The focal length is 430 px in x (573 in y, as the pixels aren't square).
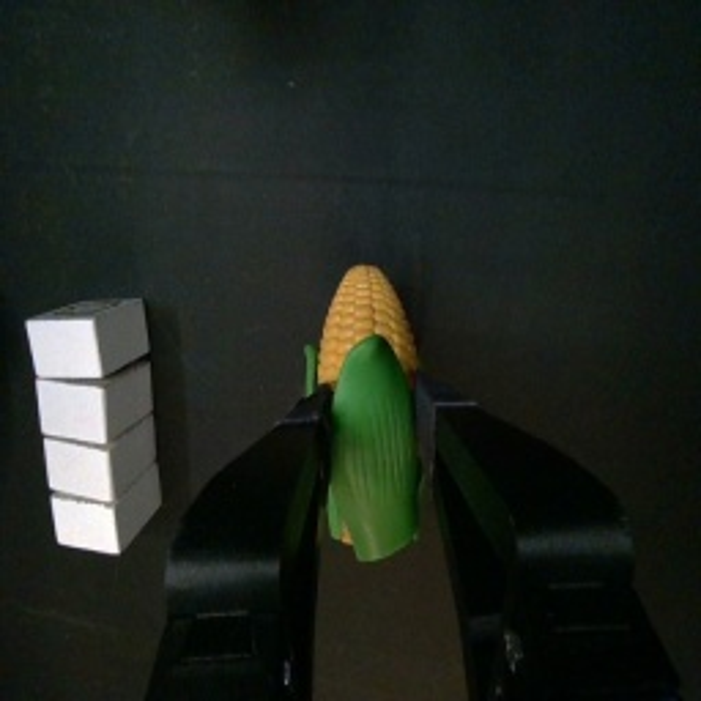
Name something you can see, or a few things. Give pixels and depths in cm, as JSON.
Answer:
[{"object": "white block-shaped sushi roll", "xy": [97, 420], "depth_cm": 19.6}]

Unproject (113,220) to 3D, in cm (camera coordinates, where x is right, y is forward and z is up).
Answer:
(-12.1, 21.6, 4.9)

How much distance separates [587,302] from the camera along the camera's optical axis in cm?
17.4

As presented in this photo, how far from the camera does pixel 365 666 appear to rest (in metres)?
0.233

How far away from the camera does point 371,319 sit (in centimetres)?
13.9

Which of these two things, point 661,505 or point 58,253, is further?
point 58,253

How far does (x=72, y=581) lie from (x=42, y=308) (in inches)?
5.27

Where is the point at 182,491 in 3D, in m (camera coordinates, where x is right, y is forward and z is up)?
(-0.095, 0.238, -0.060)

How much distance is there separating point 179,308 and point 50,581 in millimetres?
179

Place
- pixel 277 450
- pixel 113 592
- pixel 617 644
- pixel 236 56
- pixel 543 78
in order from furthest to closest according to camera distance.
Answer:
pixel 113 592 → pixel 236 56 → pixel 543 78 → pixel 277 450 → pixel 617 644

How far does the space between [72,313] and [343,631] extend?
0.596 feet

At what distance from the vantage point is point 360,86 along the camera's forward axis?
17.8 centimetres

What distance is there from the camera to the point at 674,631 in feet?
0.627

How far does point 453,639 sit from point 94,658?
0.234 metres

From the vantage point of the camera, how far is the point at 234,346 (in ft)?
0.702

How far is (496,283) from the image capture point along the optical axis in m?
0.181

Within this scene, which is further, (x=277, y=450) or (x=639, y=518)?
(x=639, y=518)

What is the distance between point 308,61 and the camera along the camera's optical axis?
181 millimetres
